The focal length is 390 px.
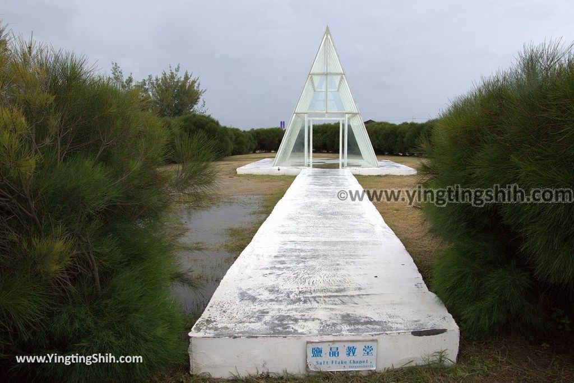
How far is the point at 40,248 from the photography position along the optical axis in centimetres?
149

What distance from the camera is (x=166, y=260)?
2.20 m

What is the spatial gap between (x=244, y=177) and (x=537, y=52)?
1085 cm

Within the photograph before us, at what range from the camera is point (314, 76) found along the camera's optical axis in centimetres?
1323

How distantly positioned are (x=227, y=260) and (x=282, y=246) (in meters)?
0.68

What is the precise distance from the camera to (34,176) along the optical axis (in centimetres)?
155

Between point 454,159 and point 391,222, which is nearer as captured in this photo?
point 454,159

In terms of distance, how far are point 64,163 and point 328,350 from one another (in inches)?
63.3

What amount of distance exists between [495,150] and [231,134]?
22.1 m

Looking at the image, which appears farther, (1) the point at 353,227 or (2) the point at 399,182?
(2) the point at 399,182

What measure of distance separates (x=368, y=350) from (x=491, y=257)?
1.01 meters

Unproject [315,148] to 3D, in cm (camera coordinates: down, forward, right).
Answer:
(-287, 2597, 193)

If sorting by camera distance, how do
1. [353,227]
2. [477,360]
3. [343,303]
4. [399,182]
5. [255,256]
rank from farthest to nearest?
[399,182]
[353,227]
[255,256]
[343,303]
[477,360]

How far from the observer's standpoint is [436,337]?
2.16m

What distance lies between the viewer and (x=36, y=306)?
62.6 inches

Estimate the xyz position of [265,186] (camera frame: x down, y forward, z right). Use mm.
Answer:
(-130, 10562, -588)

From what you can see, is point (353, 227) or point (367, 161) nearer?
point (353, 227)

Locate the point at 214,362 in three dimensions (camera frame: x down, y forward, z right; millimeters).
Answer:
(922, 2090, -388)

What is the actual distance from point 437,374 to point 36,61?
2507 mm

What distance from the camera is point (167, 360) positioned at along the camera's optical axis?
6.63ft

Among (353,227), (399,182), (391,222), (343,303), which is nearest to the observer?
(343,303)

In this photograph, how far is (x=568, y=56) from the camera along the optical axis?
2.18 meters

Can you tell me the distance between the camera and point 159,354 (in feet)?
6.32
